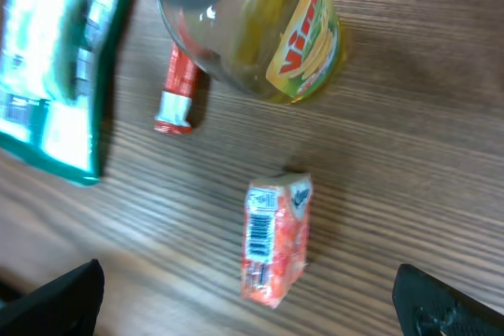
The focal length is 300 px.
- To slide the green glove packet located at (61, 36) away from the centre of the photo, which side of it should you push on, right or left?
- Right.
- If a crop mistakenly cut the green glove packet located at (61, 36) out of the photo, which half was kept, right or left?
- Right.
